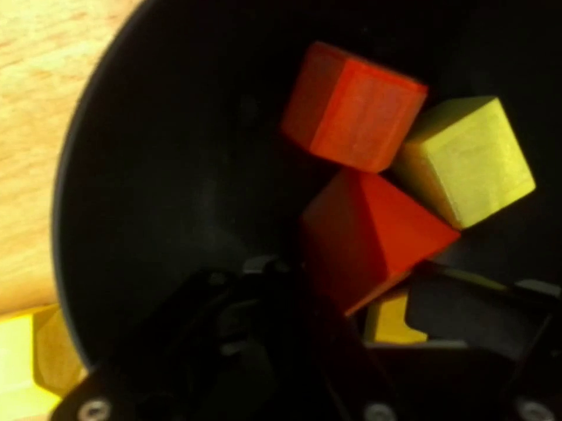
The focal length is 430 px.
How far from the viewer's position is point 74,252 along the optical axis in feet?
0.347

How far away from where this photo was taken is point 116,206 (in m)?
0.120

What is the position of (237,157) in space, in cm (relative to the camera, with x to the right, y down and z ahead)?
(-1.6, -1.9, 15.6)

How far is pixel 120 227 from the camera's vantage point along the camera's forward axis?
4.87 inches

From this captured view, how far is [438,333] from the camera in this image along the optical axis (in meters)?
0.133

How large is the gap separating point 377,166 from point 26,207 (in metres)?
0.130

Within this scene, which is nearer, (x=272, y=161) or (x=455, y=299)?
(x=455, y=299)

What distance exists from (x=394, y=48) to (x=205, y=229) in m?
0.092

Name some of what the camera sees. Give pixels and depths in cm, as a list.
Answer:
- pale yellow block [485,170]: 13.3 cm
- red block [385,228]: 12.8 cm

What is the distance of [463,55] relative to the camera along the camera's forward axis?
0.149m

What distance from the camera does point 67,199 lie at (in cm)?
9.8

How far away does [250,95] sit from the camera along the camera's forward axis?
0.480ft

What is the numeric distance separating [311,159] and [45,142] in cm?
9.7

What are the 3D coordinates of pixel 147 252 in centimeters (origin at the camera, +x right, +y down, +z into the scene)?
(-4.3, 1.4, 13.7)

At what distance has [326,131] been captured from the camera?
0.400ft

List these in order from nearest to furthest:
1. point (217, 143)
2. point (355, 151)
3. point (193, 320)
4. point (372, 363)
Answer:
1. point (372, 363)
2. point (193, 320)
3. point (355, 151)
4. point (217, 143)

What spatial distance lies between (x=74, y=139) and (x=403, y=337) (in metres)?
0.117

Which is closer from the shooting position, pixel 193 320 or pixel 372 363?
pixel 372 363
